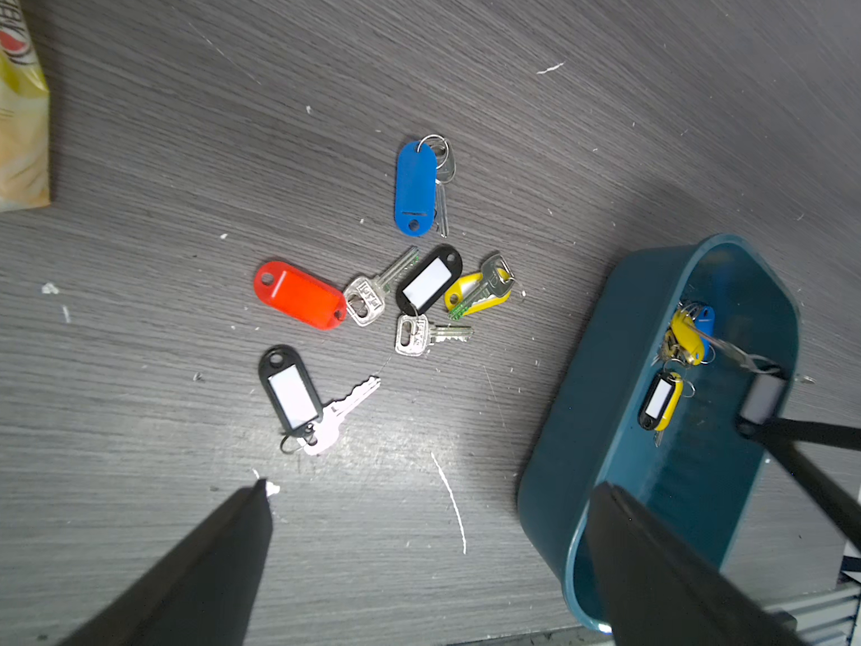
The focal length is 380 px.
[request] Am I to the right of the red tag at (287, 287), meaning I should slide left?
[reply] yes
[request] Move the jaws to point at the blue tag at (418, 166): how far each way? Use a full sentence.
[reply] To face the blue tag at (418, 166) head-on, the hand should translate 0 cm to the left and 6 cm up.
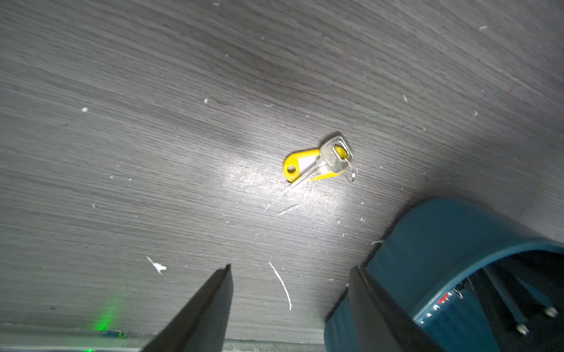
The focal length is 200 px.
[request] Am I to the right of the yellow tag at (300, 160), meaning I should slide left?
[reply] no
